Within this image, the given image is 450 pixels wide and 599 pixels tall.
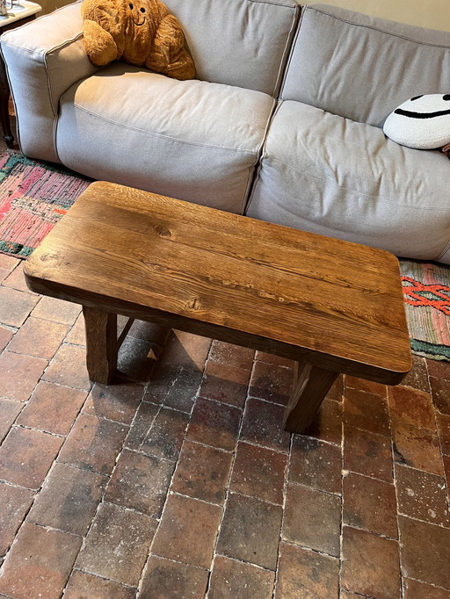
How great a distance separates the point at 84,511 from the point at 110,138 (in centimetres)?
164

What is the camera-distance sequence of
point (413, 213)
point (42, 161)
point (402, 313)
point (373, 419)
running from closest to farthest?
point (402, 313)
point (373, 419)
point (413, 213)
point (42, 161)

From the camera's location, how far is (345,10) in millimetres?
2418

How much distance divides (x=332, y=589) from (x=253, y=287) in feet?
2.82

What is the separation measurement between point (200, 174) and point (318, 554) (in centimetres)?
164

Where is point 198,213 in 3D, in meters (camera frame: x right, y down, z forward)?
(-0.09, -0.29, 1.47)

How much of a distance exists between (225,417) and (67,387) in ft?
1.83

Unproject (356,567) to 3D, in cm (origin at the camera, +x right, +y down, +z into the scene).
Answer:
(37, 76, 124)

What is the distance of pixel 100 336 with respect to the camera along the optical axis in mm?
1381

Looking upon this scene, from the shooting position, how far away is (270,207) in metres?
2.21

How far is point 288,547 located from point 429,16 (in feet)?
9.75

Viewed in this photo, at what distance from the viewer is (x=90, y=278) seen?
117 cm

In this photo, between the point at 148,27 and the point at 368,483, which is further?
the point at 148,27

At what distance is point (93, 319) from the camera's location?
4.33ft

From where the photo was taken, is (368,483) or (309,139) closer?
(368,483)

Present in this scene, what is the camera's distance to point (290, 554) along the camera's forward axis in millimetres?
1245

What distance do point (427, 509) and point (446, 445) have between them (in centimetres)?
27

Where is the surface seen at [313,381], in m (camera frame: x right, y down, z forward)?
(0.27, 0.25, 1.32)

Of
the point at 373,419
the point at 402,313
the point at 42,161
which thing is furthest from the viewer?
the point at 42,161

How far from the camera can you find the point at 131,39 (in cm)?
226

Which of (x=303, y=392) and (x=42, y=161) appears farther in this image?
(x=42, y=161)

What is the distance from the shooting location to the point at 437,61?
239 centimetres

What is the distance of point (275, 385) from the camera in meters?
1.66
